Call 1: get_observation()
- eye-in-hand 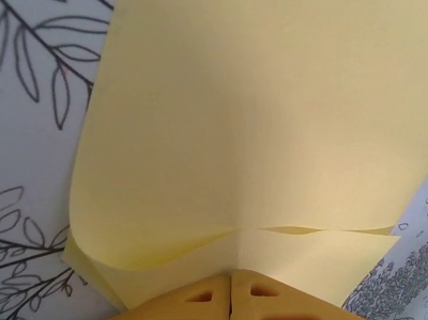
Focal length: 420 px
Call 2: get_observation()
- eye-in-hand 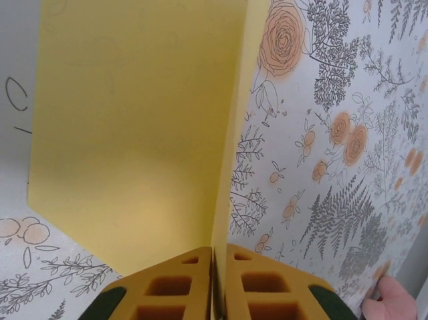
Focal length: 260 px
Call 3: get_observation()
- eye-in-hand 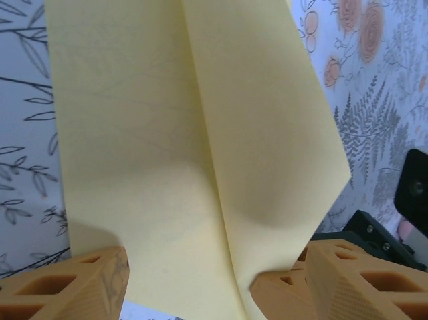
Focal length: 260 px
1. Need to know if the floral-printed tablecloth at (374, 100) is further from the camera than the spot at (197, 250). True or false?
True.
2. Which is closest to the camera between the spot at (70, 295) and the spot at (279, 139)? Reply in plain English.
The spot at (70, 295) is closest.
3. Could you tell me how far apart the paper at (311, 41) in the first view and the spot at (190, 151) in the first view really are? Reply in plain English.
It's about 0.029 m.
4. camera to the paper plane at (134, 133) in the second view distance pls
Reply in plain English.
Estimated at 0.115 m.
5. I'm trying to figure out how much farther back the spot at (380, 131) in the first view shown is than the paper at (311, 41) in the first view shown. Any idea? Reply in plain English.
Around 0.029 m, I think.
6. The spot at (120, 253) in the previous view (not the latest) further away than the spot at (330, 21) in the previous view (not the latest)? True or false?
False.
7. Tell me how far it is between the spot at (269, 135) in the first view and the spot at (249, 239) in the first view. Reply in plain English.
0.026 m
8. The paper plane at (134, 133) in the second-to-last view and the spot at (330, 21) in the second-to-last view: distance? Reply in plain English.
Straight line: 0.147 m.
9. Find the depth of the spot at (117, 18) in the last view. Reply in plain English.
0.076 m from the camera.
